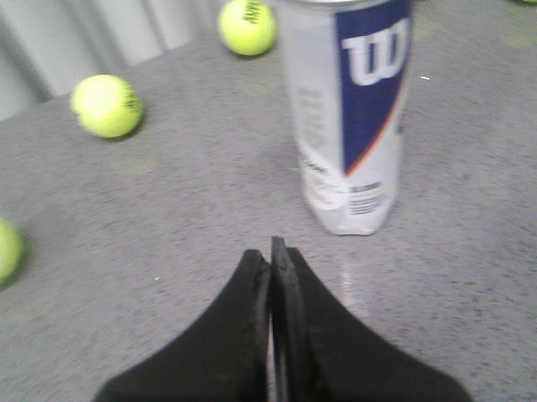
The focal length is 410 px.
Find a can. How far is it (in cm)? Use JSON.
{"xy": [346, 48], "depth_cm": 20.0}
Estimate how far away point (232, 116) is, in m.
0.477
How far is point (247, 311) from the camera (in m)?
0.082
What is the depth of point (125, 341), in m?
0.324
